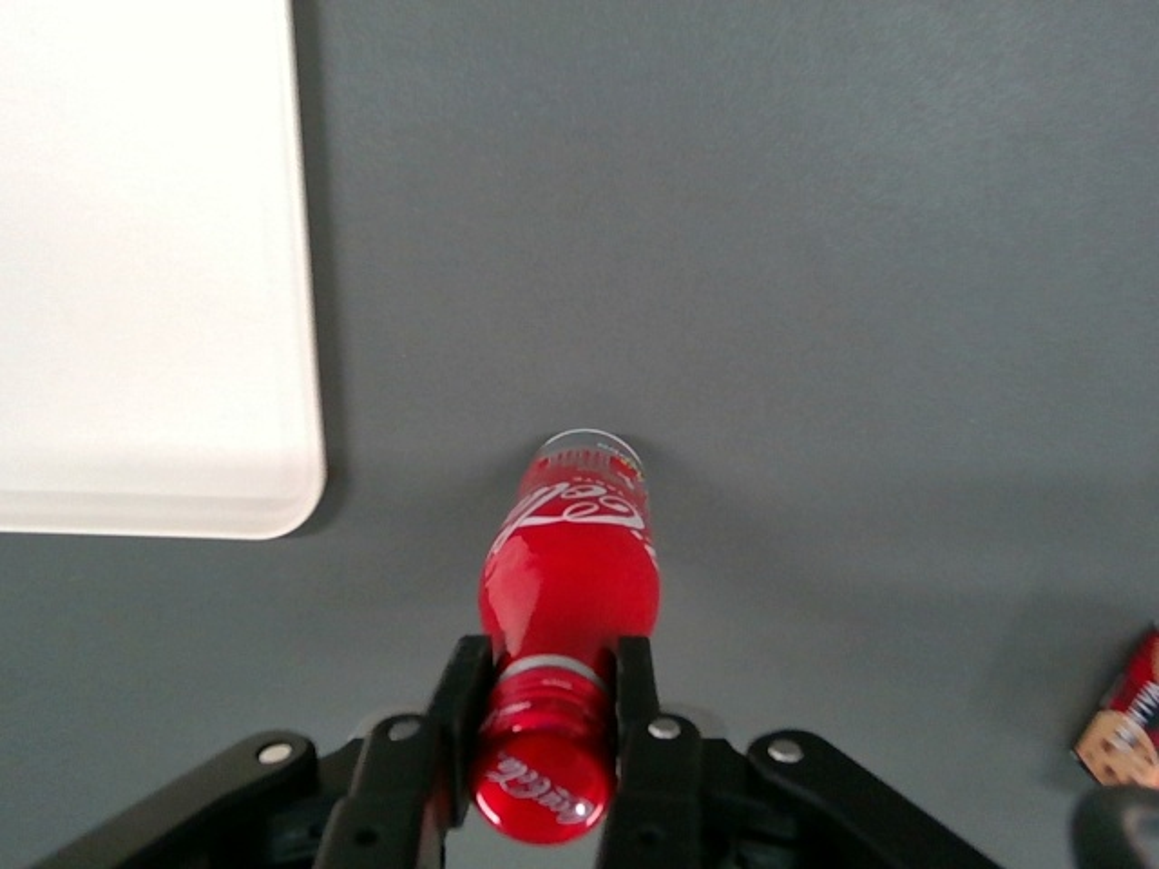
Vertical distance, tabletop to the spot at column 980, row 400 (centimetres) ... 0.0
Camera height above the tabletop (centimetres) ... 29.9
